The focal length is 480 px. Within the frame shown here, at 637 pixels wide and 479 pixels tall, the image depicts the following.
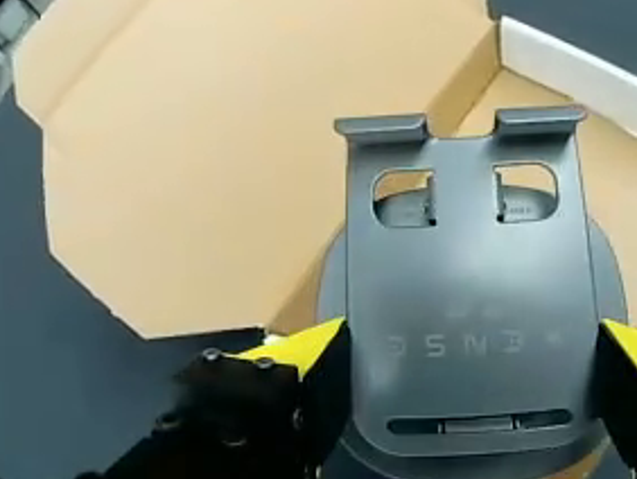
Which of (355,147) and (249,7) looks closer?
(355,147)

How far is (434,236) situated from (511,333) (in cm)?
2.6

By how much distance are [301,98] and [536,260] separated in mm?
139

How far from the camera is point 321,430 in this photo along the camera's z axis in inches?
3.66

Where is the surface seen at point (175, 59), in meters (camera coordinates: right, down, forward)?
(-0.068, -0.074, 0.196)

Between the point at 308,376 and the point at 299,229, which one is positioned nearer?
the point at 308,376

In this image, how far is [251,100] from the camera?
200 millimetres

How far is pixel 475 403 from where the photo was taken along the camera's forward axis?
0.300 ft

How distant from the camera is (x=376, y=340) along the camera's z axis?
0.101 meters

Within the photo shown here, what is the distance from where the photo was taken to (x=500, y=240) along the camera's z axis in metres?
0.095

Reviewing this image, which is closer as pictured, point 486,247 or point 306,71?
point 486,247

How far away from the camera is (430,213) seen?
0.102 meters

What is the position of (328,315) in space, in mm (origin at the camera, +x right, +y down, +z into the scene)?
(2, 18, 113)

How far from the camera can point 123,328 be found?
0.939ft

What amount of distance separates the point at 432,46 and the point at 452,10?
0.077ft

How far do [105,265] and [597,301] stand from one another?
0.610ft

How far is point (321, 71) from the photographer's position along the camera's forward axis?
203 millimetres

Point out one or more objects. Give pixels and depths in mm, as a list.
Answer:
- stand (482, 279): 95 mm
